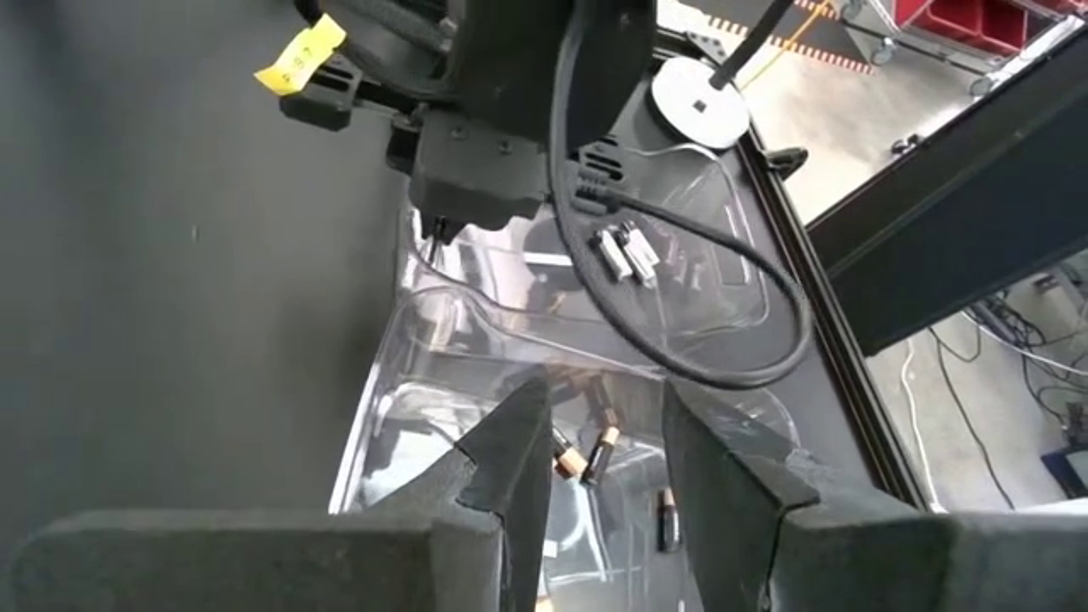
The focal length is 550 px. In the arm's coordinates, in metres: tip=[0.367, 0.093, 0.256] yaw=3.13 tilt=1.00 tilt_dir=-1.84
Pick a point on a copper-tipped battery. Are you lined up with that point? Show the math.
Copper-tipped battery: pixel (606, 441)
Spot straight below the gripper: (403, 578)
Error right in the image ≈ 0.121 m
Error up in the image ≈ 0.089 m
Image right, in the arm's axes = (cos(yaw), sin(yaw)) = (cos(3.13), sin(3.13)) = (-1.000, 0.012)
Image up, in the arm's axes = (-sin(yaw), cos(yaw)) = (-0.012, -1.000)
Move = error right · image right + error up · image up = 0.121 · (-1.000, 0.012) + 0.089 · (-0.012, -1.000) = (-0.122, -0.088) m
Goal = tip + move = (0.367, 0.093) + (-0.122, -0.088) = (0.245, 0.005) m
Distance to move = √((-0.122)² + (-0.088)²) = 0.150 m
Lined up (within 0.02 m)? 0.150 ≥ 0.02, so no
